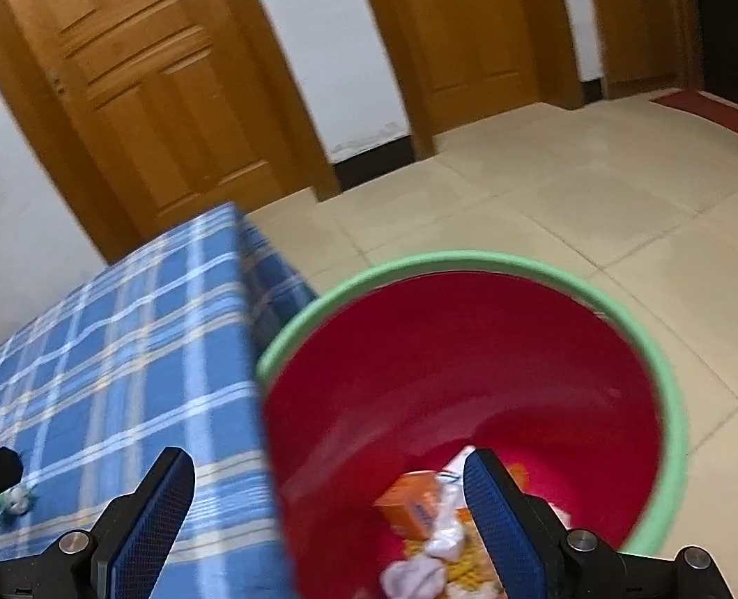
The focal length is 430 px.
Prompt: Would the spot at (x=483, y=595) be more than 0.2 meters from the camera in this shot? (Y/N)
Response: Y.

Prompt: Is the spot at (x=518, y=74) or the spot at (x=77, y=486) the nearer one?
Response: The spot at (x=77, y=486).

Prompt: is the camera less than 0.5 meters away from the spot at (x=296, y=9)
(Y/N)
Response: N.

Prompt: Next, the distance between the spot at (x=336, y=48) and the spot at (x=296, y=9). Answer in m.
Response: 0.21 meters.

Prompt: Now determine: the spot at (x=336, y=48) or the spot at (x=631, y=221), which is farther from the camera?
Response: The spot at (x=336, y=48).

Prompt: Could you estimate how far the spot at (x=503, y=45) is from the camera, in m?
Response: 1.76 meters.

